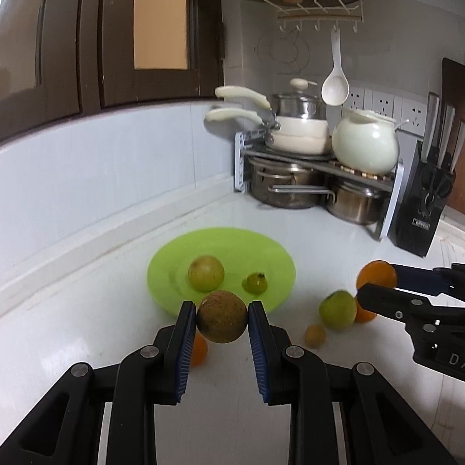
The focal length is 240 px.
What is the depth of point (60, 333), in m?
0.260
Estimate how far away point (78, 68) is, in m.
0.284
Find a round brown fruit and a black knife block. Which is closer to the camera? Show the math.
Round brown fruit: at (220, 313), depth ≈ 11.4 cm
Black knife block: at (417, 221), depth ≈ 36.4 cm
Compare the depths: 11.4 < 36.4
Closer: round brown fruit
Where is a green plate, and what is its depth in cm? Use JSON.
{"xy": [244, 252], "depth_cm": 40.0}
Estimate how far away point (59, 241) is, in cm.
34.5
